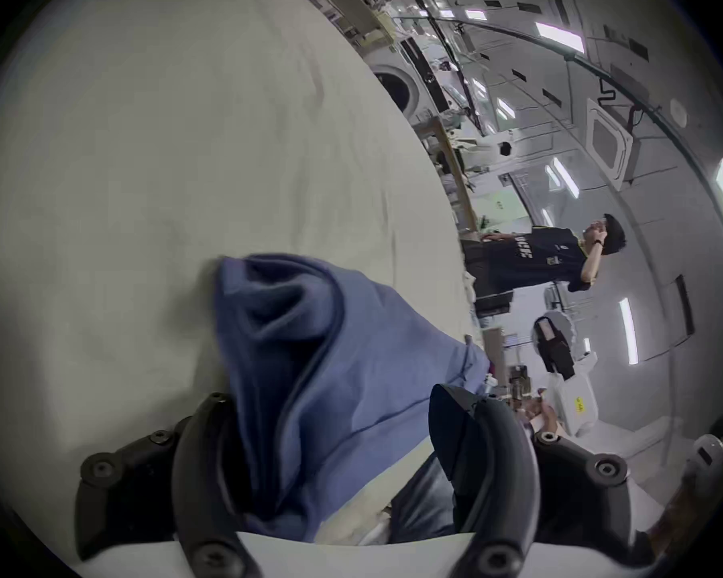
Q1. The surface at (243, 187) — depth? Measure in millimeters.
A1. Measured from the camera, the surface at (243, 187) is 120 mm away.

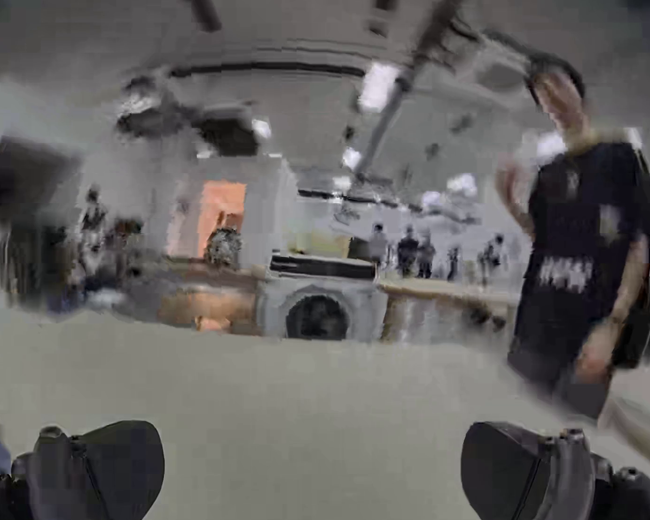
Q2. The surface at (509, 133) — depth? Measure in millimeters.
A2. Measured from the camera, the surface at (509, 133) is 5299 mm away.

